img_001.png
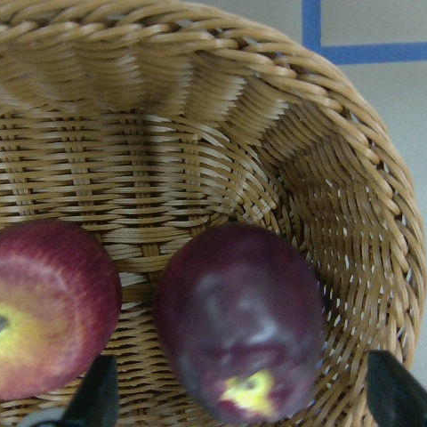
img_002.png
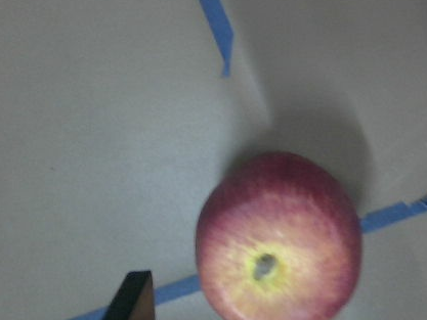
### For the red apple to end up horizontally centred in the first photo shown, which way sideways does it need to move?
right

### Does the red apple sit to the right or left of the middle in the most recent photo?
right

